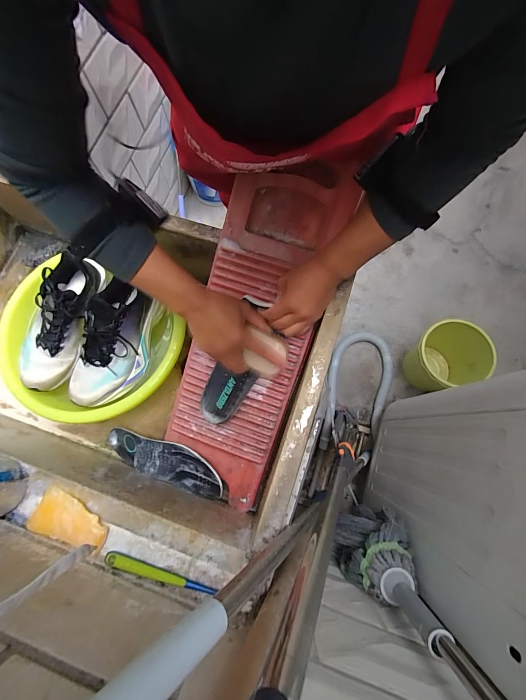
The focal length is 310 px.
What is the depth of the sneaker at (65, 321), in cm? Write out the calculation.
Opposite edges: (85, 260), (35, 390)
Real span parallel to the image plane ≈ 25.6 cm
Apparent span = √((85 - 35)² + (390 - 260)²) = 139 px
Depth = focal length × real span / apparent span = 310 × 25.6 / 139 = 57.1 cm
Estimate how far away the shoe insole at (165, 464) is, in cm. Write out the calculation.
Opposite edges: (108, 437), (223, 484)
Real span parallel to the image plane ≈ 23.0 cm
Apparent span = √((223 - 108)² + (484 - 437)²) = 124 px
Depth = focal length × real span / apparent span = 310 × 23.0 / 124 = 57.5 cm
